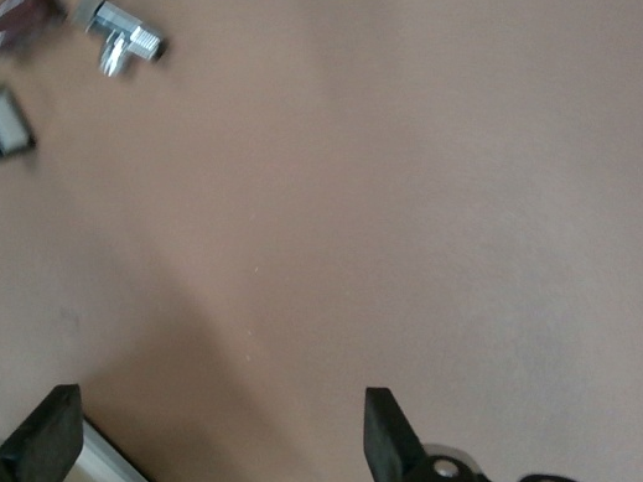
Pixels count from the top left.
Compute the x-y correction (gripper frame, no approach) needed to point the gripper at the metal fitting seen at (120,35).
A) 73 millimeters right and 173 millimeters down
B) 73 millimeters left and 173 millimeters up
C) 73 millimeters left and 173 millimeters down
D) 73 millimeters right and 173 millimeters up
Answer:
B
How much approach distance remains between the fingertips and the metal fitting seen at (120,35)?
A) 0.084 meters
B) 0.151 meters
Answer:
B
